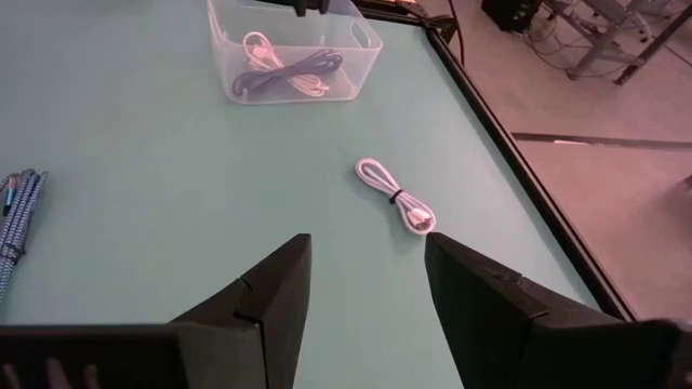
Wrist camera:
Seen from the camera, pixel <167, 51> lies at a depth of 436 millimeters.
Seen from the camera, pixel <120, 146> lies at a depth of 332 millimeters.
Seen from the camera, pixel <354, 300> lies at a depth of 298 millimeters.
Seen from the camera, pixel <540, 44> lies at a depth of 2978 millimeters.
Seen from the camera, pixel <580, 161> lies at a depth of 2066 millimeters.
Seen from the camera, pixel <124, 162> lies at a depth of 323 millimeters.
